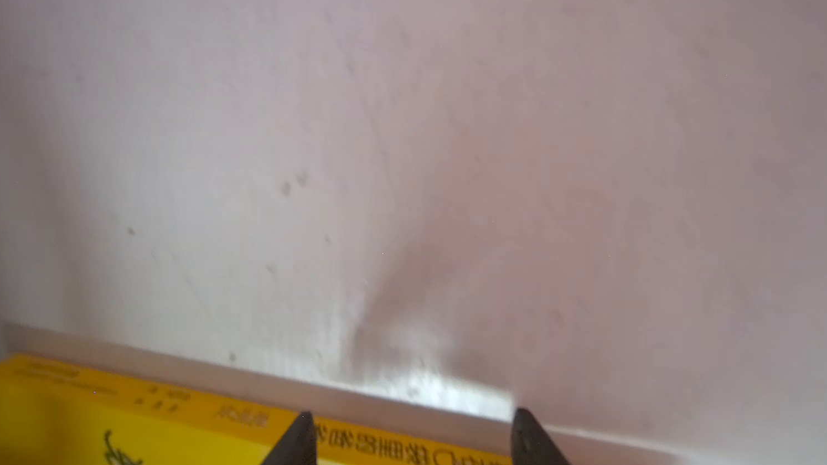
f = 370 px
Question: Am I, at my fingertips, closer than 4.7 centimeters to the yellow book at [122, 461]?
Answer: no

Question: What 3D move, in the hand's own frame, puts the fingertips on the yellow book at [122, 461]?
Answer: left by 9.1 centimeters, down by 2.4 centimeters, forward by 0.7 centimeters

